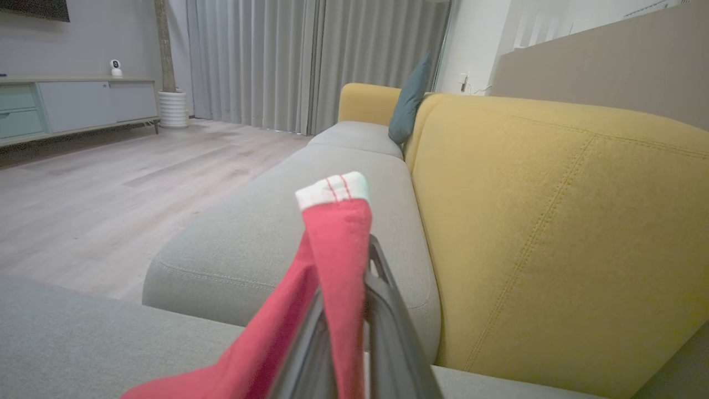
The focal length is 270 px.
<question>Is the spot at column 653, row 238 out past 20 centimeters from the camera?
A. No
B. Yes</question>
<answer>B.</answer>
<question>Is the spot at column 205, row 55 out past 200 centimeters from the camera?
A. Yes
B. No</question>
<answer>A.</answer>
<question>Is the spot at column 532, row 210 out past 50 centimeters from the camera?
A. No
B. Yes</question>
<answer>A.</answer>
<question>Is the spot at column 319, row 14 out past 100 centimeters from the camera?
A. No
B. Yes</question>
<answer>B.</answer>
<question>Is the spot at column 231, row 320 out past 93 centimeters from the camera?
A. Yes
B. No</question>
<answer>B.</answer>
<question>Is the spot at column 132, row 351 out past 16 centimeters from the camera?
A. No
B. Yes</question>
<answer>B.</answer>
